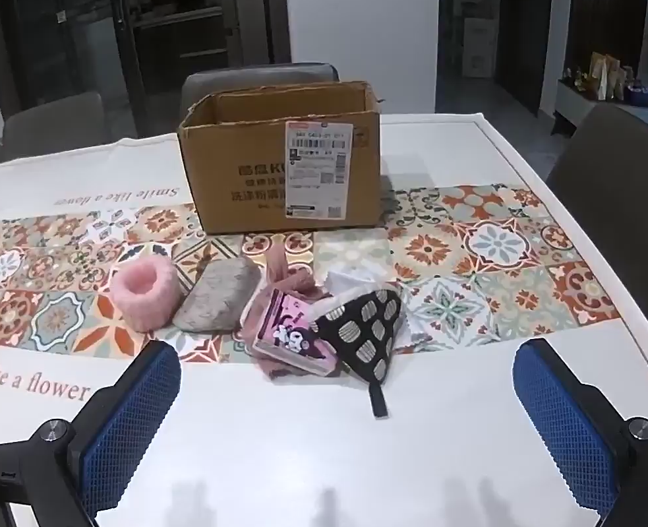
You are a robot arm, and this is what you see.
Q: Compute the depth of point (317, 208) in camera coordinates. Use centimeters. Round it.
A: ~49cm
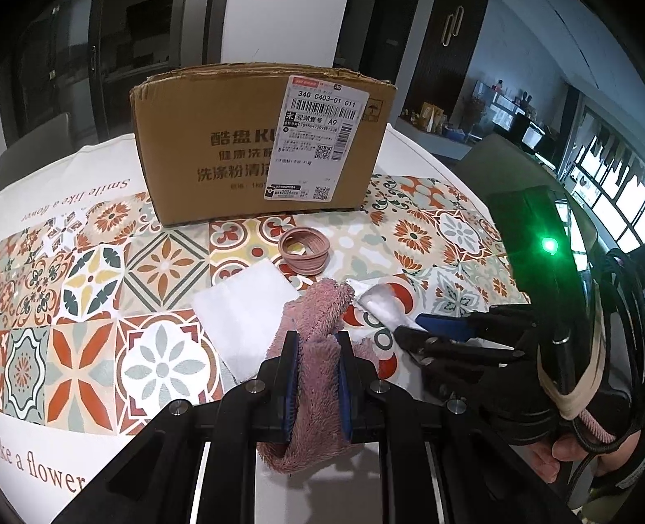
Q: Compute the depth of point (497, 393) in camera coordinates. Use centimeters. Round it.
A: ~8cm
